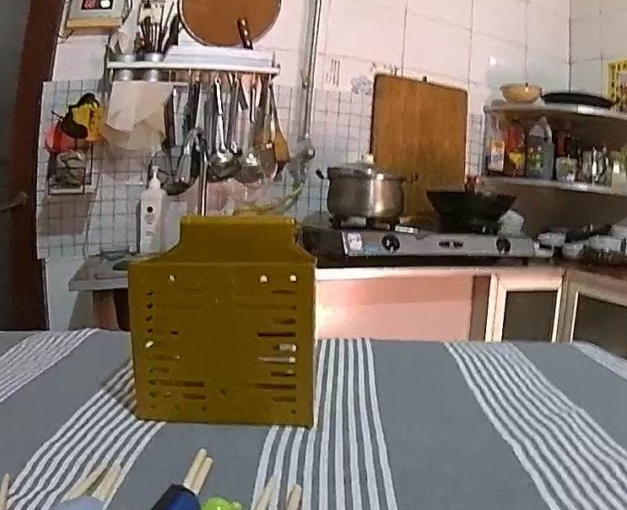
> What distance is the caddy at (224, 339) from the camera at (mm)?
Roughly 395 mm from the viewpoint.
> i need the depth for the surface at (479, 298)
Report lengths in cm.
That's 155.7 cm.
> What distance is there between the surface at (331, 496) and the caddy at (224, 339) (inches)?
About 6.0 in.
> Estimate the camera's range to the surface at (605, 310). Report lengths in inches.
About 58.0 in.
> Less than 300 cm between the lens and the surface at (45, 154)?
yes
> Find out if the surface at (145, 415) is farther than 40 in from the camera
no
